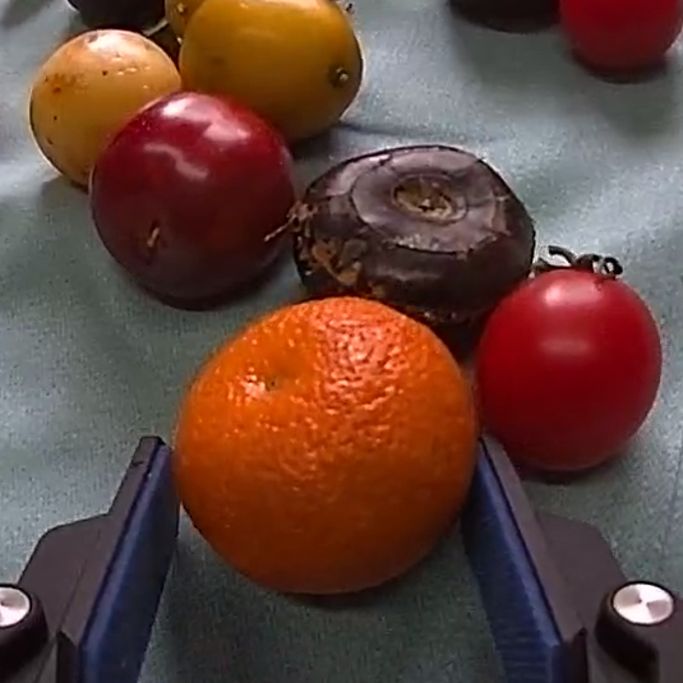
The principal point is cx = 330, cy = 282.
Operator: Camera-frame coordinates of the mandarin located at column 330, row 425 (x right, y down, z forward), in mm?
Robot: (1, 22, 100)
